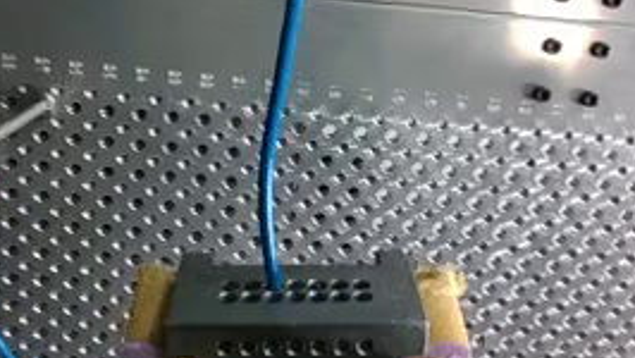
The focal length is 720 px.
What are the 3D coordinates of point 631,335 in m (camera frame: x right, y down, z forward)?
(0.217, 0.108, 0.508)

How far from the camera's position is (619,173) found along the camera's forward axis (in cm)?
47.3

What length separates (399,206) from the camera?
472 mm

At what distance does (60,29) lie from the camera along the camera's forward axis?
427mm

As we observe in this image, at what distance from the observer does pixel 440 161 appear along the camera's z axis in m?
0.46

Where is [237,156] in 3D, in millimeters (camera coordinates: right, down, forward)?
(-51, -14, 456)

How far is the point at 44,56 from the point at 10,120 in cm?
6.4

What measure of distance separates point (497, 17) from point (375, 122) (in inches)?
3.76

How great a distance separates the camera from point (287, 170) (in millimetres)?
460

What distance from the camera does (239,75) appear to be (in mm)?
440

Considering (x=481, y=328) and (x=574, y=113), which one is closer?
(x=574, y=113)

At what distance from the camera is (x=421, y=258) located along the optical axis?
48.5 cm

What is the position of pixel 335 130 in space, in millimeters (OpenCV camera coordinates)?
(11, -31, 457)

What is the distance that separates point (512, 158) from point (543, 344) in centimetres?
13.9

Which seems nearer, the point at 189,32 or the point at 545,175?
the point at 189,32

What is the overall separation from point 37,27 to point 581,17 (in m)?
0.33

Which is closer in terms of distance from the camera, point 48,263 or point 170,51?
point 170,51

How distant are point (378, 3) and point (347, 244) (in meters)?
0.16

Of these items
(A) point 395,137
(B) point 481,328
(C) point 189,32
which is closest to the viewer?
(C) point 189,32

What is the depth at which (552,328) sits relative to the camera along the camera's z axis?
0.50 meters

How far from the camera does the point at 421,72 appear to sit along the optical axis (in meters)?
0.45

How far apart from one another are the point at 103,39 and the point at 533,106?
0.878 ft

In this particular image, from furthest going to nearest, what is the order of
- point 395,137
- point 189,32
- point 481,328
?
point 481,328
point 395,137
point 189,32
